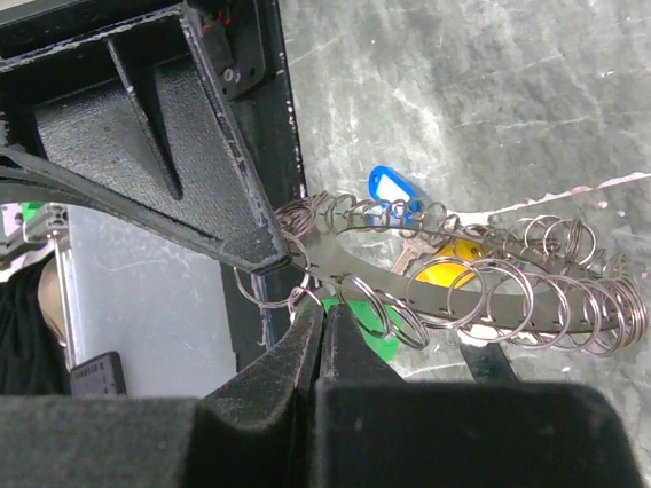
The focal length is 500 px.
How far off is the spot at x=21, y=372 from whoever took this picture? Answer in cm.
about 91.1 centimeters
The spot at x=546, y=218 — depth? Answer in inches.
about 9.3 inches
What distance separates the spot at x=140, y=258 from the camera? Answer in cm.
about 56.2 centimeters
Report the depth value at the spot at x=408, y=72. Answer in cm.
about 29.7 centimeters
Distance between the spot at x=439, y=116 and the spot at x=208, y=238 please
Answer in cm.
about 18.4 centimeters
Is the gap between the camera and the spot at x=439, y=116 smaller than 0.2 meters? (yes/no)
no
